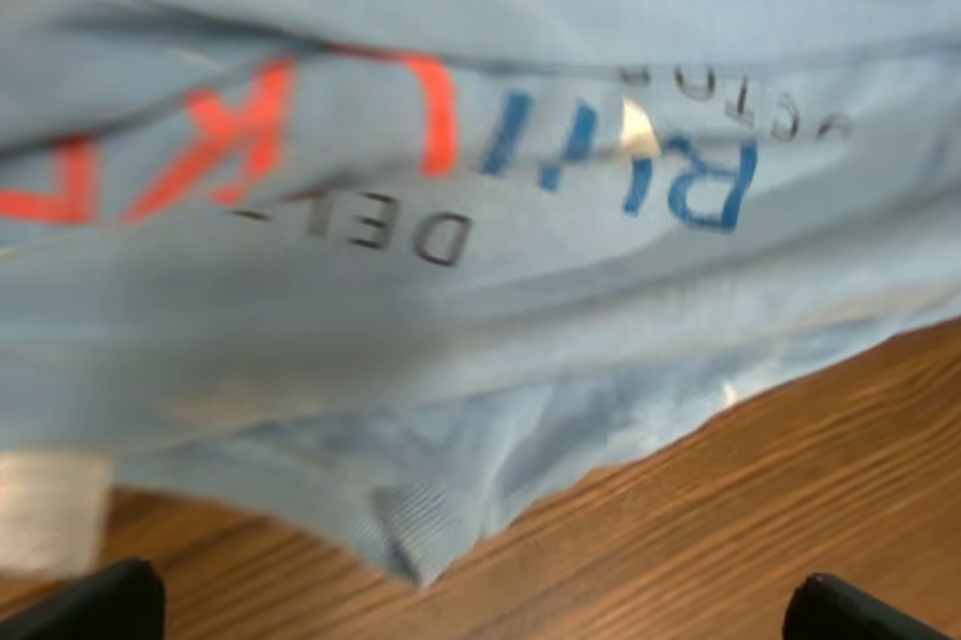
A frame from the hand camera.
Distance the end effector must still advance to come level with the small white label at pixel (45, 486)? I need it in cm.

6.6 centimeters

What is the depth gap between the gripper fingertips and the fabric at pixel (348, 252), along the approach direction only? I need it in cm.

10.3 centimeters

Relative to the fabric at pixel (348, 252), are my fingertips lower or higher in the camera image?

Lower

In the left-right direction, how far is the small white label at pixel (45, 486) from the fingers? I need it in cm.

Left: 11.1 centimeters

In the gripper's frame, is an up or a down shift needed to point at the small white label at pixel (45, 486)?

Down

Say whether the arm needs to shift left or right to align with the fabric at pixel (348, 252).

Left

